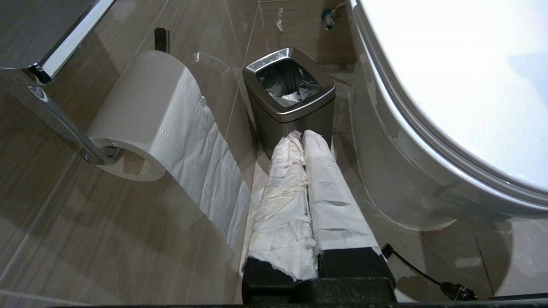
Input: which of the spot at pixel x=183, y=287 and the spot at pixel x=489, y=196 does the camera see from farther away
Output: The spot at pixel x=183, y=287
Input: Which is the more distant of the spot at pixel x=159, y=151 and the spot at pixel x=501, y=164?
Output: The spot at pixel x=501, y=164
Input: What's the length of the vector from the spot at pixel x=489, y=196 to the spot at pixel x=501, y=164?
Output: 46 mm
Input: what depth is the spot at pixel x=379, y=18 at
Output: 506 mm
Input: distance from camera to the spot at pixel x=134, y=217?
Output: 332 mm
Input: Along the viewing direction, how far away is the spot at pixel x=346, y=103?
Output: 1051 mm
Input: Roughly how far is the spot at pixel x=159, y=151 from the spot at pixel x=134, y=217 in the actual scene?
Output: 154 mm
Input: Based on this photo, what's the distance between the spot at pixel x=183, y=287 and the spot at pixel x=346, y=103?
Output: 848 mm
